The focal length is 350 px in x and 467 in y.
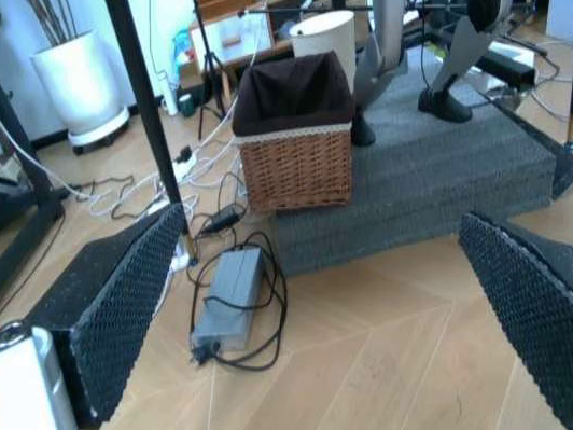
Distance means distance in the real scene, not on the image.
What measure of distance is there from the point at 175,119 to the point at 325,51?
137.2 cm

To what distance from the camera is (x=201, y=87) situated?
231.5cm

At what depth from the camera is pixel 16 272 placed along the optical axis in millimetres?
1458

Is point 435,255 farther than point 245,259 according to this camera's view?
No

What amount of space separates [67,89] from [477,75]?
7.374 ft

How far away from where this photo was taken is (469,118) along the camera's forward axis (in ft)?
3.786

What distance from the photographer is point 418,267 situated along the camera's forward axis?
0.927 metres

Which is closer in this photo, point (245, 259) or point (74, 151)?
point (245, 259)

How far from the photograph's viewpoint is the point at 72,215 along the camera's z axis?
5.666ft

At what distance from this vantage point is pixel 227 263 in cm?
107.2

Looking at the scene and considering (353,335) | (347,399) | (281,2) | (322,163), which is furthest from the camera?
(281,2)

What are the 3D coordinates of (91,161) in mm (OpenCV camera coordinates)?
(-1221, -254, 2230)

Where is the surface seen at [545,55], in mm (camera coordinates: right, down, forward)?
(1235, -568, 1632)

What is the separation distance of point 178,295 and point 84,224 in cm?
80.3

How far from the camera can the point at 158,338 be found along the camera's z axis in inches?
39.48

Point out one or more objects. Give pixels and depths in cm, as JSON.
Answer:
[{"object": "wicker basket", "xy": [294, 132], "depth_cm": 91.7}]

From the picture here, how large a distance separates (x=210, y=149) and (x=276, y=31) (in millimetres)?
774

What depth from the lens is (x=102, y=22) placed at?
242.9 centimetres
